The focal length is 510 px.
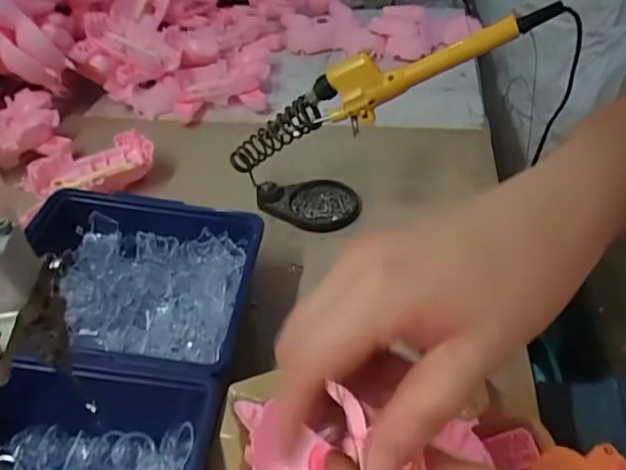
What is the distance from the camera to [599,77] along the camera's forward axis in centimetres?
76.3

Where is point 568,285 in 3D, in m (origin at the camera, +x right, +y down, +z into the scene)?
(0.089, 0.018, 0.176)

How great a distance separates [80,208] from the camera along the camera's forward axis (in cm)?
39.2

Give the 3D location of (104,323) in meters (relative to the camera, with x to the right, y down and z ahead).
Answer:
(-0.143, 0.060, 0.346)

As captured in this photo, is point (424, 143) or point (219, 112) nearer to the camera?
point (424, 143)

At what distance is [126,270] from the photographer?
385 millimetres

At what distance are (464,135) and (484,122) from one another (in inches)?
1.50

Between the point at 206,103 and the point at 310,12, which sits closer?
the point at 206,103

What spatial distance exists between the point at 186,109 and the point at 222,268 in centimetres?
29.5

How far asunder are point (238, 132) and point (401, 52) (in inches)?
10.49

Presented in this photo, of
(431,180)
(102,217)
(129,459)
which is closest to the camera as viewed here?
(129,459)

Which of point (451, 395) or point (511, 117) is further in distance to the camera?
point (511, 117)

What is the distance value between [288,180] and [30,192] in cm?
24.0

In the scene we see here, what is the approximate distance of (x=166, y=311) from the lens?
0.379 metres

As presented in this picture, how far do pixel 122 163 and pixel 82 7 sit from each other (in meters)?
0.311

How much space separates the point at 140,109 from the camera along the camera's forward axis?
627mm

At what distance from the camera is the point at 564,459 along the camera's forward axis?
0.809ft

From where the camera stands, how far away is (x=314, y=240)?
17.76 inches

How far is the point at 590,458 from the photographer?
244 millimetres

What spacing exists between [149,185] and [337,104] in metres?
0.241

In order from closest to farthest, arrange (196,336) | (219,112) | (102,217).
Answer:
(196,336), (102,217), (219,112)

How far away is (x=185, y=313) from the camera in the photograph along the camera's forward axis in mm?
367

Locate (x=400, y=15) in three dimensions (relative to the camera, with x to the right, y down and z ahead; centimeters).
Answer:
(12.0, -30.2, 69.8)
